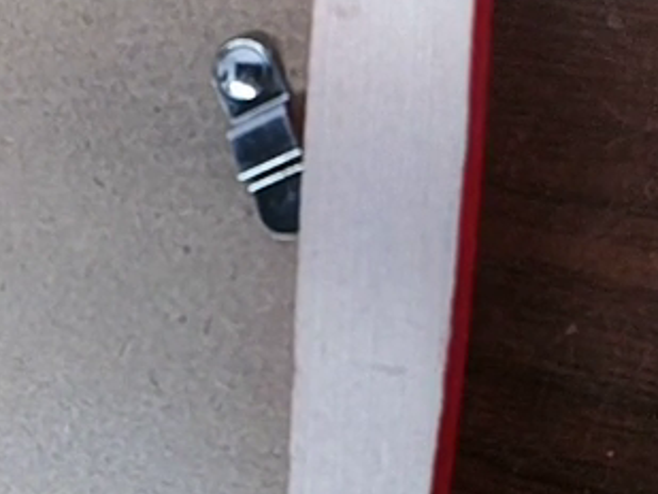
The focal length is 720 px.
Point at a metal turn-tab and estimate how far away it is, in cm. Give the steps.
Location: (260, 137)
Opposite edges: (241, 35), (289, 238)
Span in the image = sqrt((289 - 241)**2 + (238 - 35)**2) = 209 px
Physical span ~ 2.5 cm
Distance from the camera = focal length * physical span / span in the image = 720 * 2.5 / 209 = 8.6 cm
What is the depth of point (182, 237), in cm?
8.9
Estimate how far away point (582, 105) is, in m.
0.076
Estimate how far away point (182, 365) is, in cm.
9.3
